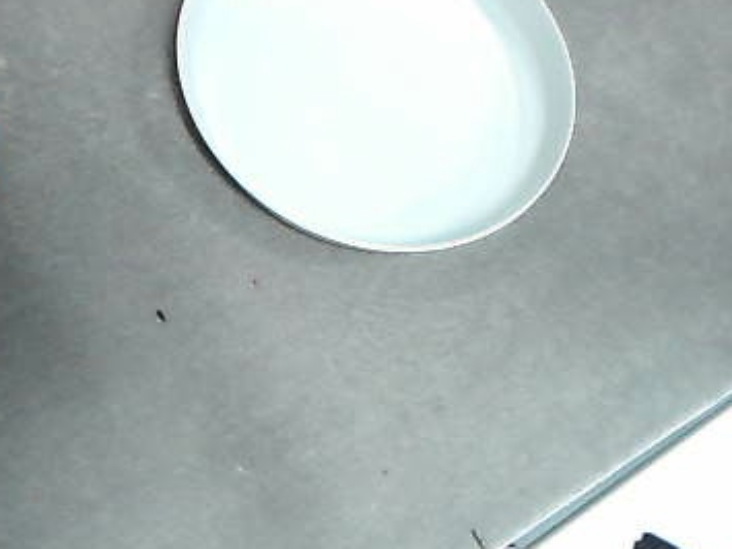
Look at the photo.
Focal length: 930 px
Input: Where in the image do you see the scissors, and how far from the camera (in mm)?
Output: No scissors in view, so I can't say.
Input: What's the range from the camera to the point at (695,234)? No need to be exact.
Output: Approximately 465 mm
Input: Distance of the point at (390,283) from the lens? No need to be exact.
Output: Approximately 414 mm
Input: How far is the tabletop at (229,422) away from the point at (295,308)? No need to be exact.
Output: Approximately 58 mm
